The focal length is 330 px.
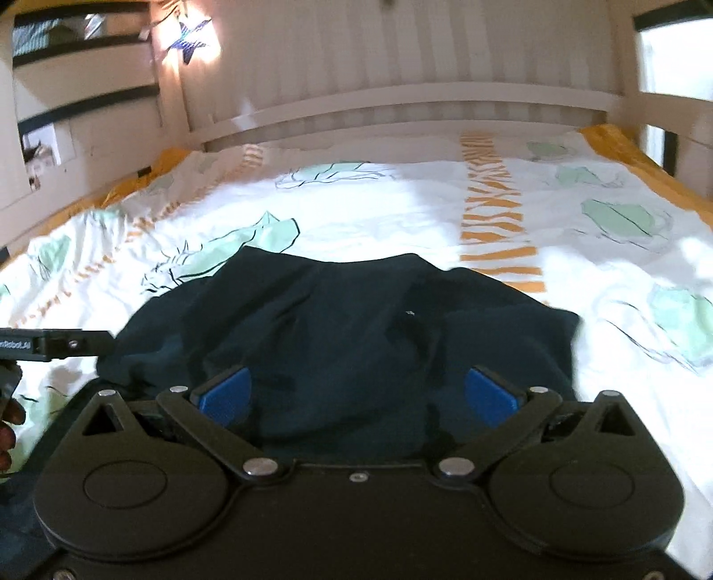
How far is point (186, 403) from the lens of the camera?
7.7 centimetres

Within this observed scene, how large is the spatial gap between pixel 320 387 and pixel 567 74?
1222mm

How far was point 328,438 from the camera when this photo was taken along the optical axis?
178mm

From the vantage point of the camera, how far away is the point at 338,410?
18.1cm

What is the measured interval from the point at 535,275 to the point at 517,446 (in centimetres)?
30.7

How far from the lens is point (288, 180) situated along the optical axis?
87.2 centimetres

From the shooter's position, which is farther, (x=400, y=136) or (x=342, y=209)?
(x=400, y=136)

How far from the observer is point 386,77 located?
0.988 meters

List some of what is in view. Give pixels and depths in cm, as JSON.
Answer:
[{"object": "glowing star-shaped light", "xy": [190, 40], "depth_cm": 100.8}, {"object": "pale slatted headboard", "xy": [401, 99], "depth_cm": 100.0}]

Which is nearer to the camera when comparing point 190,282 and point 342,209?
point 190,282

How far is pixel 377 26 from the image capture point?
2.911 feet

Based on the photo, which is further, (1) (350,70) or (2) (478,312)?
(1) (350,70)

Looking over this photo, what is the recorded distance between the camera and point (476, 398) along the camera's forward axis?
11.3cm

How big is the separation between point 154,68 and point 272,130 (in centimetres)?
69.3

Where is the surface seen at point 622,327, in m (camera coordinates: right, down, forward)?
(0.229, 0.030, 0.224)

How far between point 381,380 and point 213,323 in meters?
0.160

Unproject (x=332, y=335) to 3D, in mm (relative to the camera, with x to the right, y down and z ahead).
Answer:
(-21, 29, 233)

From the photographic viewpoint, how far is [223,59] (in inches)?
42.18
